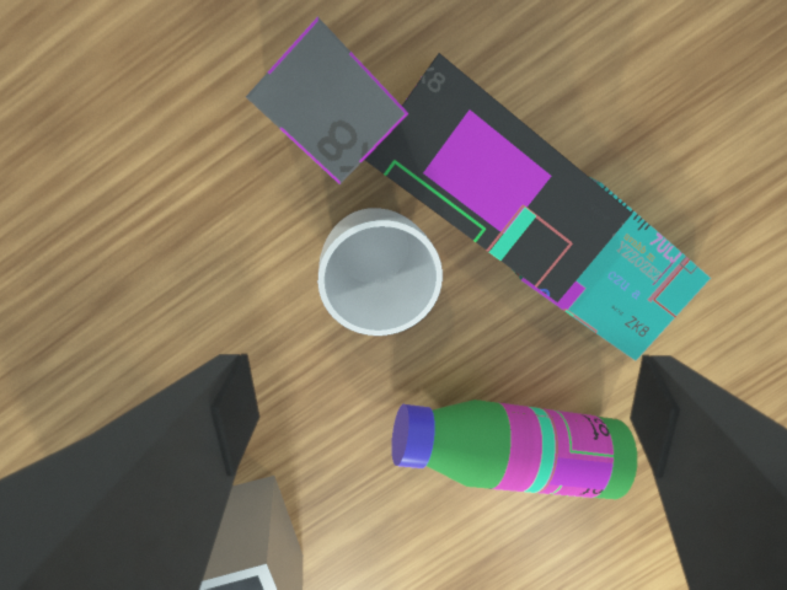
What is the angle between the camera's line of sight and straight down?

around 25°

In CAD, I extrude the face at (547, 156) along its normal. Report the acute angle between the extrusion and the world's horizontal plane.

around 81°

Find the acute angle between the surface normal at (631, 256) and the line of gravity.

around 0°

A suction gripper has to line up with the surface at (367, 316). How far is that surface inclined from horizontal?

around 86°

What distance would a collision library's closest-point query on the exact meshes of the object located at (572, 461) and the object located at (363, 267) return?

around 55 millimeters

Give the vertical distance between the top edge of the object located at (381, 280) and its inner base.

around 37 millimeters

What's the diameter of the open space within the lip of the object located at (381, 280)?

around 44 millimeters

